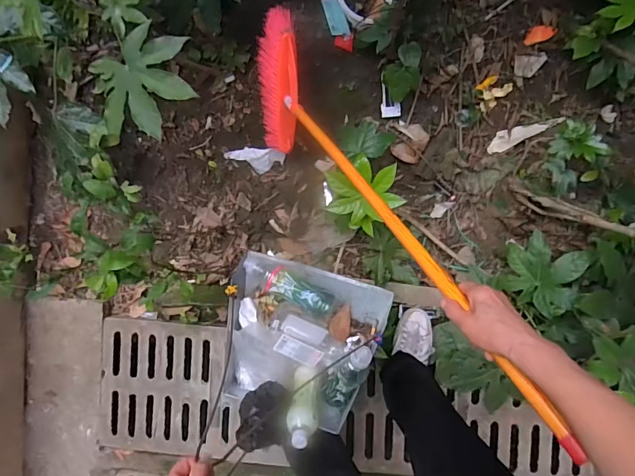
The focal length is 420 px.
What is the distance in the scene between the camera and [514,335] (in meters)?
0.465

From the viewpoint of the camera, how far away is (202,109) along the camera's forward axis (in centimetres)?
115.2

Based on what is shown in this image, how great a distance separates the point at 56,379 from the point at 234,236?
2.121ft

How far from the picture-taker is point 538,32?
1.078 m

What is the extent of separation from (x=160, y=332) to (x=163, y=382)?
14.1 cm

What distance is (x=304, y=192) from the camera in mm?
1172

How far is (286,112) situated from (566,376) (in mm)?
769

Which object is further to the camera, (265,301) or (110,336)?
(110,336)

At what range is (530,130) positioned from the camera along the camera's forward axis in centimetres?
111.3

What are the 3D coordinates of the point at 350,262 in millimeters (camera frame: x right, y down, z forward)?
(90, 66, 1174)

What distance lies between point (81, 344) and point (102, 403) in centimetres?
17.5

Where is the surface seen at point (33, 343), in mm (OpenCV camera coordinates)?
(-801, 296, 1191)

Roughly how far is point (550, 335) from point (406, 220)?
45.7 cm

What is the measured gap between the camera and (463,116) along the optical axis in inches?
43.79

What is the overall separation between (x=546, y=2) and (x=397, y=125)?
498mm

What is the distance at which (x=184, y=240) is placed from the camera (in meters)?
1.206

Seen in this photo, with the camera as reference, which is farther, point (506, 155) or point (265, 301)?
point (506, 155)

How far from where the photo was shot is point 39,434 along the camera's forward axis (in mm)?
1221

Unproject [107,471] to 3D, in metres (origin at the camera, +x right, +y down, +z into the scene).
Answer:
(-0.594, 0.657, 1.211)

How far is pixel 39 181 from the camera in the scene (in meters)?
1.175

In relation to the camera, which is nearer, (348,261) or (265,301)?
(265,301)
